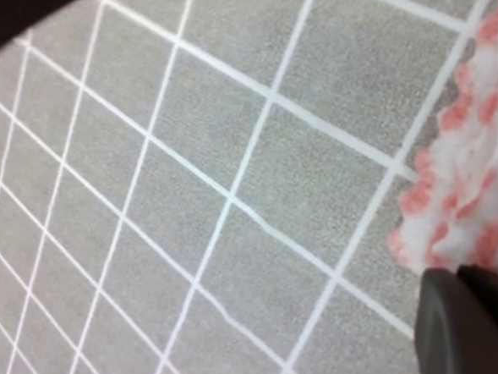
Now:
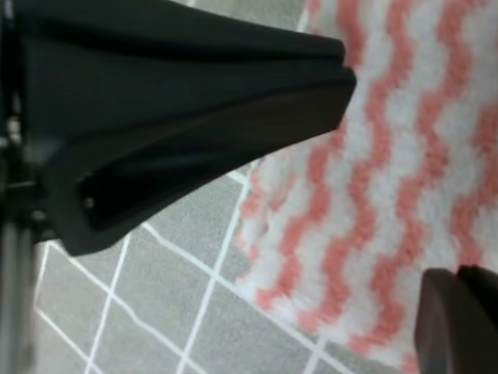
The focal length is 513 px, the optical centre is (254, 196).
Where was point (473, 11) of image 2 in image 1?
out of view
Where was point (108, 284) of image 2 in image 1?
[193, 273]
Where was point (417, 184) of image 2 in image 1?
out of view
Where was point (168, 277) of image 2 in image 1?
[272, 273]
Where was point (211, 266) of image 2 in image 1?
[332, 265]
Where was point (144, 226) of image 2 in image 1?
[244, 210]
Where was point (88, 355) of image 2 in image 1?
[163, 350]
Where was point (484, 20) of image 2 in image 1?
out of view
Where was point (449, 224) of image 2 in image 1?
out of view
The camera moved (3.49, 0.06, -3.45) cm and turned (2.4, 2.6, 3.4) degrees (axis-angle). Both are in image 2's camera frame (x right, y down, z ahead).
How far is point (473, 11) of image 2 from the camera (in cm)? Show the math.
In image 1: out of view, so can't triangulate
Estimated depth ~ 13.2 cm
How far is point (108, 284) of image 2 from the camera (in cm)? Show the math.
In image 1: (193, 273)
Lens distortion: small
Corrected for the turn = (193, 273) rotated by (-2.4, -2.6, -3.4) degrees = (174, 300)
Parallax in x = 174 - 108 = 66 px
Pixels from centre = 174 - 254 = -80 px
Depth = (focal length * move right - pixels from centre * move ahead) / parallax = (513 * 3.49 - (-80) * (-3.45)) / 66 = (1790.37 - 276) / 66 = 1514.37 / 66 = 22.9 cm
